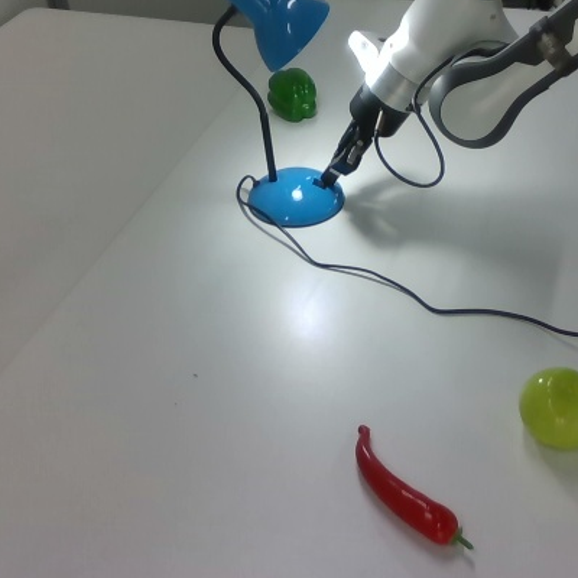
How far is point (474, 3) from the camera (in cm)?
100.9
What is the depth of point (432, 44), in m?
1.043
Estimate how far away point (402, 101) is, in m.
1.104
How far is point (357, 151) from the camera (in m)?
1.164
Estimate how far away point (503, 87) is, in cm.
96.0
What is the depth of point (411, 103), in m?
1.108
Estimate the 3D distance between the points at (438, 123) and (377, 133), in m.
0.147
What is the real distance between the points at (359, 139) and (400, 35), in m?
0.155
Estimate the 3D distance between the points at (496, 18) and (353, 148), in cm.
25.2
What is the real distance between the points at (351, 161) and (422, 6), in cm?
22.6
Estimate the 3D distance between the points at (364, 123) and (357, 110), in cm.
1.9
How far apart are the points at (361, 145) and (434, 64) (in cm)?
15.6
